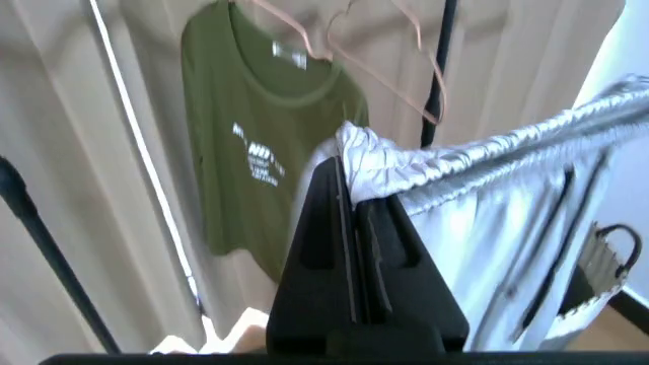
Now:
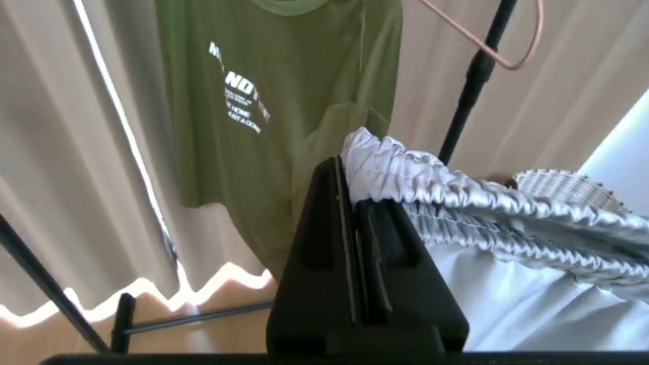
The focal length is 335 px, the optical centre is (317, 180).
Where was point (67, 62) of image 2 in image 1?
[118, 153]
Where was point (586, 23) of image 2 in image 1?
[510, 67]
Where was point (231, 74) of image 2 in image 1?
[252, 146]
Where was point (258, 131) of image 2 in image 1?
[275, 185]
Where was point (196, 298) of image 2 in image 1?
[223, 346]
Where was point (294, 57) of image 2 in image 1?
[301, 132]
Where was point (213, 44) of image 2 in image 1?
[236, 124]
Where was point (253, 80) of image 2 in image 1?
[269, 148]
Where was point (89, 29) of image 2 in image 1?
[138, 128]
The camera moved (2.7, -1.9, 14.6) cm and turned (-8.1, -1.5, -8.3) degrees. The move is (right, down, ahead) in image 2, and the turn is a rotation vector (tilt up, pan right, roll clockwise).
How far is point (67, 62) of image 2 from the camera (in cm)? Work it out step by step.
Same point in image 1: (118, 153)
Lens distortion: small
With the camera's turn undone = (118, 153) rotated by (8.1, 1.5, 8.3) degrees = (134, 77)
Parallax in x = 134 - 67 = 67 px
Pixels from centre = 134 - 317 = -183 px
Depth = (focal length × move right - pixels from centre × move ahead) / parallax = (335 × 2.7 - (-183) × 14.6) / 67 = (904.5 - (-2671.8)) / 67 = 3576.3 / 67 = 53.4 cm
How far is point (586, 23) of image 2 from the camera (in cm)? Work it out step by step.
Same point in image 1: (510, 67)
Lens distortion: small
With the camera's turn undone = (510, 67) rotated by (8.1, 1.5, 8.3) degrees = (552, 42)
Parallax in x = 552 - 586 = -34 px
Pixels from centre = 552 - 317 = 235 px
Depth = (focal length × move right - pixels from centre × move ahead) / parallax = (335 × 2.7 - 235 × 14.6) / (-34) = (904.5 - 3431) / (-34) = -2526.5 / (-34) = 74.3 cm
